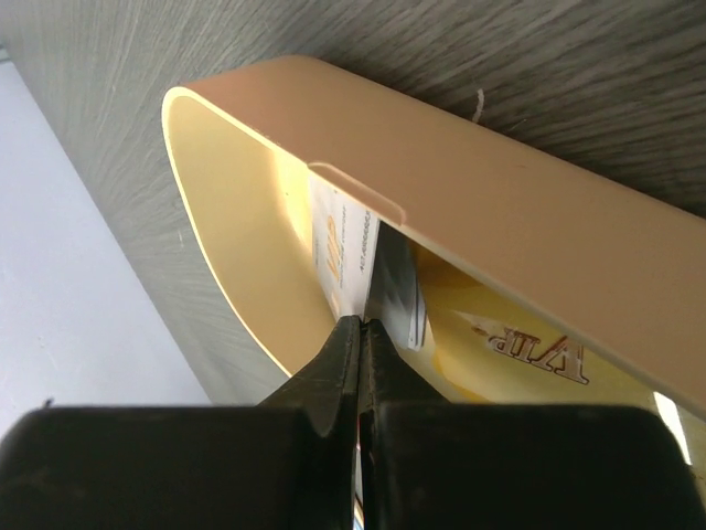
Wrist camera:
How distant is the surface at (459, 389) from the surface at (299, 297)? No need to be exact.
8 centimeters
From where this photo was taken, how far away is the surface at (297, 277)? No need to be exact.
19 centimeters
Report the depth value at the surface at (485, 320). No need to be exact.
12 centimeters
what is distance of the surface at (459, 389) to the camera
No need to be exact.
14 centimeters
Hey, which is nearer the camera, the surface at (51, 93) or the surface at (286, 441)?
the surface at (286, 441)
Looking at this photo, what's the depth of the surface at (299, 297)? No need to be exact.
19 centimeters
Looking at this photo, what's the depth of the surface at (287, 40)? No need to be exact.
15 centimeters
